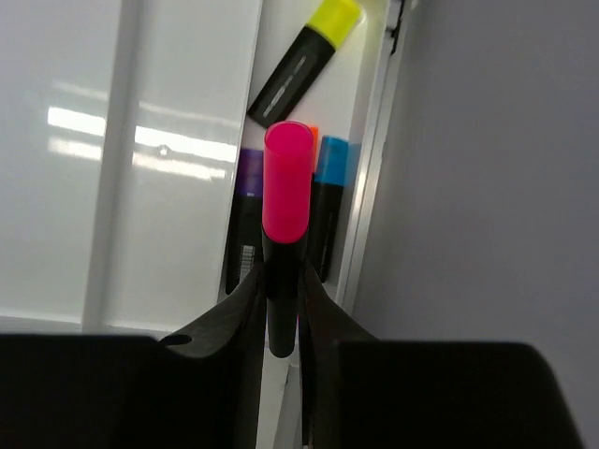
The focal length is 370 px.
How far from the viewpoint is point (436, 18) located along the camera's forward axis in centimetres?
23.7

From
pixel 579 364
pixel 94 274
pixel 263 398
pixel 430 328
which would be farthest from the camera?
pixel 263 398

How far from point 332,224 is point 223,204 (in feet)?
0.262

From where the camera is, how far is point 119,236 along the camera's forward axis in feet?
0.836

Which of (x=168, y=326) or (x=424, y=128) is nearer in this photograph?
(x=424, y=128)

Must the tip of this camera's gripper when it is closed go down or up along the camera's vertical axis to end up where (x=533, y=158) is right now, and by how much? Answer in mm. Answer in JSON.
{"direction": "up", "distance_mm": 45}

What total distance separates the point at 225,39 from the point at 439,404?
272mm

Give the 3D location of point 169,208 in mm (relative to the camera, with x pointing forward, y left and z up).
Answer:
(258, 92, 15)

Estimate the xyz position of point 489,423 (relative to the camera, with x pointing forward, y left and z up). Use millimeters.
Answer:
(30, -16, -16)

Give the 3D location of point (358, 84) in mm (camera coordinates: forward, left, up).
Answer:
(268, -43, 107)

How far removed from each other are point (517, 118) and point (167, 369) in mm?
169

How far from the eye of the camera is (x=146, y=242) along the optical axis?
258 millimetres

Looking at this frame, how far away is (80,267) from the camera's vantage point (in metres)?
0.254

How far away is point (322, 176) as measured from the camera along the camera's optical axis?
0.845 feet

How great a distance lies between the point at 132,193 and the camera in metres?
0.253

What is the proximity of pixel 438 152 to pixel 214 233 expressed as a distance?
15.9cm

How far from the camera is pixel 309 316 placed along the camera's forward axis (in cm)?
9.0

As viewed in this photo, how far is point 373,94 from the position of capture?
0.253 metres

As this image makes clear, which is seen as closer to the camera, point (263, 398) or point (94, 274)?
point (94, 274)

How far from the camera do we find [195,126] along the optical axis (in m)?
0.255

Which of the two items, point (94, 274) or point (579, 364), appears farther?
point (94, 274)

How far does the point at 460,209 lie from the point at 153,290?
209 mm

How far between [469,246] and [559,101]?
0.070 metres

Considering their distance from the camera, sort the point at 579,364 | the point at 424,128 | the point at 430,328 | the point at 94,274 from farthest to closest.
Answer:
the point at 94,274 > the point at 424,128 > the point at 430,328 > the point at 579,364

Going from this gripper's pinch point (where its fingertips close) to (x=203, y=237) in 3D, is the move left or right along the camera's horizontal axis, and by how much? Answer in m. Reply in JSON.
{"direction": "left", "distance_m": 0.063}

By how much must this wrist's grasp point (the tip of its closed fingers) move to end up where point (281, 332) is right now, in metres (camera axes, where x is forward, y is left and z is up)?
(0.007, 0.002, -0.027)

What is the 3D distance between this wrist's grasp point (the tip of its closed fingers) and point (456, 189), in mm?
104
